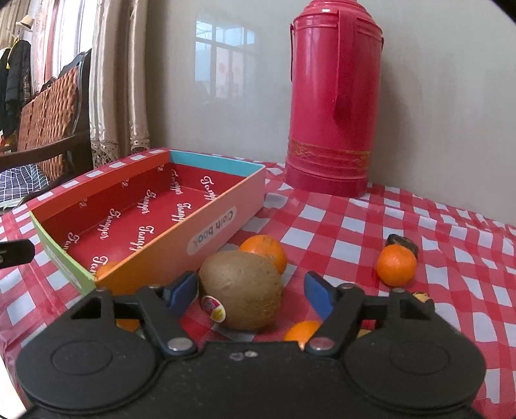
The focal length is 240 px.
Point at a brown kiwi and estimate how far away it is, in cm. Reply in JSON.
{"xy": [244, 281], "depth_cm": 14.5}
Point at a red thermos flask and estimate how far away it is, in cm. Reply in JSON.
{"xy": [332, 120], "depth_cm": 30.3}
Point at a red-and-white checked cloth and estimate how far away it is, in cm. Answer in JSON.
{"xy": [332, 236], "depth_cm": 26.7}
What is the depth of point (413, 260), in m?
0.176
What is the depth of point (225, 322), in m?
0.143
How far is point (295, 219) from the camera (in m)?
0.296
